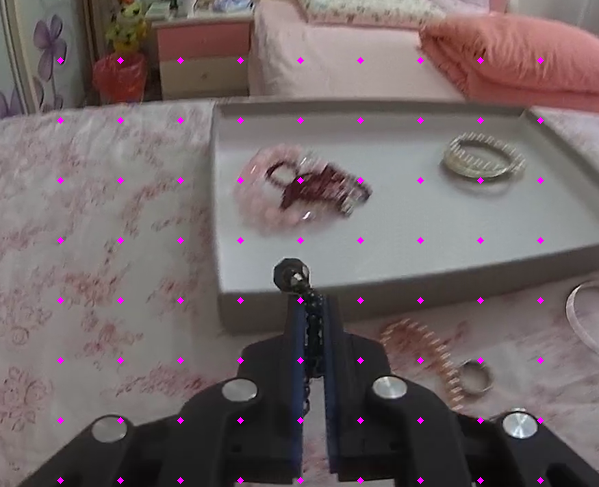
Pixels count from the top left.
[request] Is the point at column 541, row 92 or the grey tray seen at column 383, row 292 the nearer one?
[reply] The grey tray seen at column 383, row 292 is closer to the camera.
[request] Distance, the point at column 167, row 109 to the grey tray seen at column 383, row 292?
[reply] approx 30.5 cm
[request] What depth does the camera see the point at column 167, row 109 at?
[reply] The depth is 40.0 cm.
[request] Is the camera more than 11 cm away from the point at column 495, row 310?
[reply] Yes.
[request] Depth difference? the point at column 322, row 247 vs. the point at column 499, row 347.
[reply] Roughly 5.1 cm farther from the camera.
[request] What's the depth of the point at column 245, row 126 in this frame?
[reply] 34.7 cm or so.
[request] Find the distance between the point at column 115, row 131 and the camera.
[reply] Its depth is about 36.4 cm.
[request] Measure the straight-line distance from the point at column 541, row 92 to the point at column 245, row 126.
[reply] Somewhere around 116.6 cm.
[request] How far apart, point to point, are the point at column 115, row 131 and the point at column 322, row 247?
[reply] It's about 24.0 cm.
